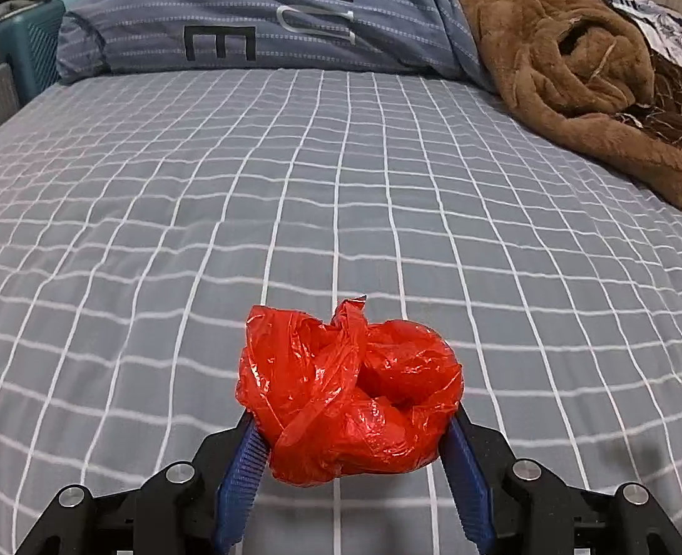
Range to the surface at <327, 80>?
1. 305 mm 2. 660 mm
2
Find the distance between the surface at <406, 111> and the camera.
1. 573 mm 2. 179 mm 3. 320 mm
1
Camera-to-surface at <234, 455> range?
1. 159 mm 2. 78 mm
2
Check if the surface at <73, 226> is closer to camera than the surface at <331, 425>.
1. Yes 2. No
2
